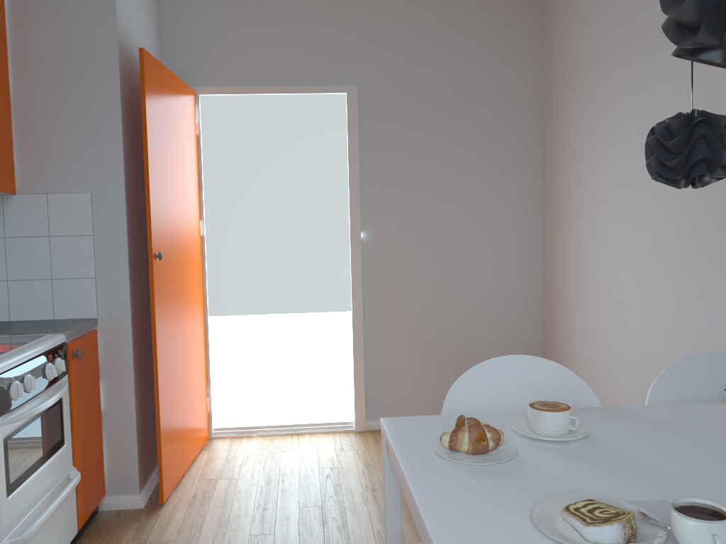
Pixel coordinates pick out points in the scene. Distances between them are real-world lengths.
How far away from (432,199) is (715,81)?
1.75 m

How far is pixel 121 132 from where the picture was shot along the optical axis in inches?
107

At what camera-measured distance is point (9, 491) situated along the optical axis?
1907mm

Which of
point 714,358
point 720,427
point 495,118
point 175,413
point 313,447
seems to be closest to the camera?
point 720,427

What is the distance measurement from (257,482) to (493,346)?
165cm

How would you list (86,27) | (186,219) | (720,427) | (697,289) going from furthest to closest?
1. (186,219)
2. (86,27)
3. (697,289)
4. (720,427)

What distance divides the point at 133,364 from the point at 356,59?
2.12m

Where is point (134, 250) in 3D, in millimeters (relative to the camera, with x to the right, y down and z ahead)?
(-957, -67, 2865)

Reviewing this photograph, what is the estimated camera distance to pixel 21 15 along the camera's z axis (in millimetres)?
2667

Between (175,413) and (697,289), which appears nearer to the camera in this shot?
(697,289)

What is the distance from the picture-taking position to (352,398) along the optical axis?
334 inches

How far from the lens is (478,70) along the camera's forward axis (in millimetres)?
3736

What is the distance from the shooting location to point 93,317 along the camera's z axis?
276 cm

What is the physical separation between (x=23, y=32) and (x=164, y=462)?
1.97 meters

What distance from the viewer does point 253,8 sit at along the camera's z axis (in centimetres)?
362

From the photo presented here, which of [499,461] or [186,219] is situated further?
[186,219]

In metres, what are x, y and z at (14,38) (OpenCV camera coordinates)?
(-1.40, -0.96, 2.67)

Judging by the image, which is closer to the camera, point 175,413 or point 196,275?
point 175,413

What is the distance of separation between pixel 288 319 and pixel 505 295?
12.3 metres

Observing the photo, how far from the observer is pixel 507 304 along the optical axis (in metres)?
3.84

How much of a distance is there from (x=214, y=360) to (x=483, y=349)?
801 centimetres

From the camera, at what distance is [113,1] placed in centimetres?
269

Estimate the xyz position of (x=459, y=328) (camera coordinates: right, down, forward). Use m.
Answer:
(0.70, 0.39, 3.82)
